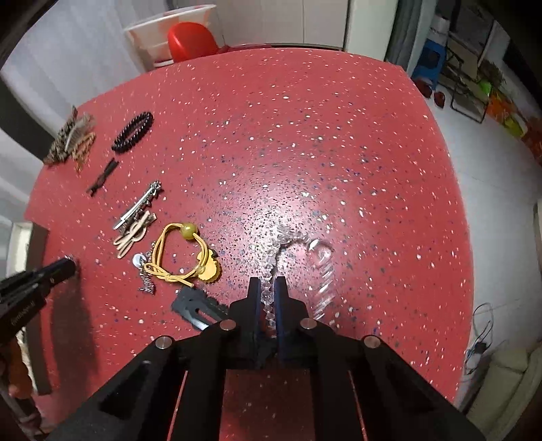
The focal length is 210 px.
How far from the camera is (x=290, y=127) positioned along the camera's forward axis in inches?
7.11

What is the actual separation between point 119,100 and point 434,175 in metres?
0.484

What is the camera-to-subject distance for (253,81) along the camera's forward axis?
8.29 inches

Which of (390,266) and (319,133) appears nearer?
(390,266)

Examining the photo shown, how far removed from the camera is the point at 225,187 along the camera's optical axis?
16.8cm

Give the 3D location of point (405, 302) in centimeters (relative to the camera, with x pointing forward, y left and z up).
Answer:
(12.7, -10.8, -5.4)

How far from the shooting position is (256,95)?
0.201 metres

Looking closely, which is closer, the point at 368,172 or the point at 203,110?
the point at 368,172

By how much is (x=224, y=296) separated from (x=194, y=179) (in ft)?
0.338

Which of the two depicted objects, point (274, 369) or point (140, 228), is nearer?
point (274, 369)

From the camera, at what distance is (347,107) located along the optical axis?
18.5 centimetres

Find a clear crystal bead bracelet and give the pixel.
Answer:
[305,251]

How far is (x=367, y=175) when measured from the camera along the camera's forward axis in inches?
6.27

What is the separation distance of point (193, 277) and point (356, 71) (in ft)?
1.061

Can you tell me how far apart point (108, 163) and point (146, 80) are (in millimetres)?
199

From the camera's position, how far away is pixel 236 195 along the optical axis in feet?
0.541

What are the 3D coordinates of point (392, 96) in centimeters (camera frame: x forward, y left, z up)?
(18.9, -16.4, 17.4)

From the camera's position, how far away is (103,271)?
158 mm
